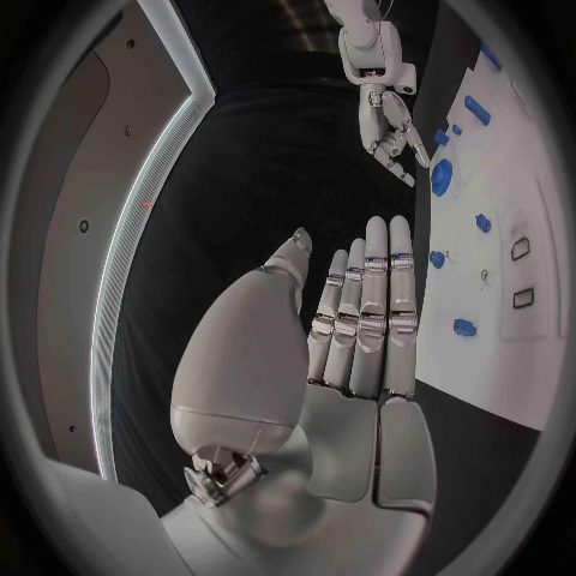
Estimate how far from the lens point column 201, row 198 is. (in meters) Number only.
0.77
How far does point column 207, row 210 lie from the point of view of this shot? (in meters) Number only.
0.74
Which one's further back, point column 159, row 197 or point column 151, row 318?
point column 159, row 197
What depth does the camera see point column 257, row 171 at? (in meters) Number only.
0.73
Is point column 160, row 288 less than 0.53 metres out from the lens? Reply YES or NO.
NO.
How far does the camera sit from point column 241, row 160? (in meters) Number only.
0.77
